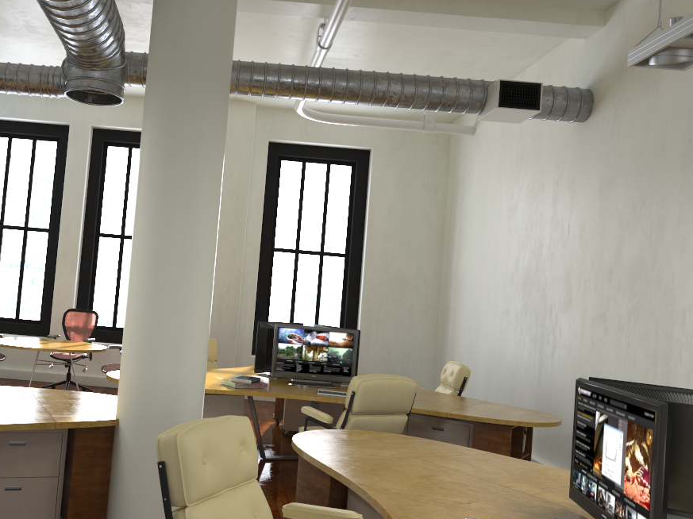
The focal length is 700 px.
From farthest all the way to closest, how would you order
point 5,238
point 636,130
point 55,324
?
1. point 5,238
2. point 55,324
3. point 636,130

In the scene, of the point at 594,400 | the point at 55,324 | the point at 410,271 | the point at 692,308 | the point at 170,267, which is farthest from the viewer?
the point at 410,271

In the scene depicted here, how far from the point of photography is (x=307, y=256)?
61.8 feet

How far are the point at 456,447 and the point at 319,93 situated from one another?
3.70 meters

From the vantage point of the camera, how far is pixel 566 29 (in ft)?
23.6

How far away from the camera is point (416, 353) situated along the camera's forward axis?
36.1ft

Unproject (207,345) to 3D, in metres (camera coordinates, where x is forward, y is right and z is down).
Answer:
(4.13, -0.82, 0.52)

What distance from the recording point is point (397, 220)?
11045 mm

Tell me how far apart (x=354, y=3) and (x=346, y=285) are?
5282 mm

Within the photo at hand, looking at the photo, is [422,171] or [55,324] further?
[422,171]

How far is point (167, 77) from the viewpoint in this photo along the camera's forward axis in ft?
13.1

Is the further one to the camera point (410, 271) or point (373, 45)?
point (410, 271)

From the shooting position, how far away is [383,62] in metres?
8.61

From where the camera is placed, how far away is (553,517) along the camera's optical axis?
9.90 feet

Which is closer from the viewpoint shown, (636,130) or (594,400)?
(594,400)

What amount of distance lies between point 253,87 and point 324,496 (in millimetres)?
4141

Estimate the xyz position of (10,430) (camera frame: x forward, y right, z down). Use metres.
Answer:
(3.45, -1.75, 0.91)

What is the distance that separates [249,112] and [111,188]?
290 inches

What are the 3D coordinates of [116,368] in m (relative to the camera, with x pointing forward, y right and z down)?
(8.14, -2.75, 1.32)

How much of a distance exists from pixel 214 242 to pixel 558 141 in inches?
189

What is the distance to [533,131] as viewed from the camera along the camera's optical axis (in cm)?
841

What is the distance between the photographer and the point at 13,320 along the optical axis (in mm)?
10162

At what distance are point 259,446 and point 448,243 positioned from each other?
5.23m
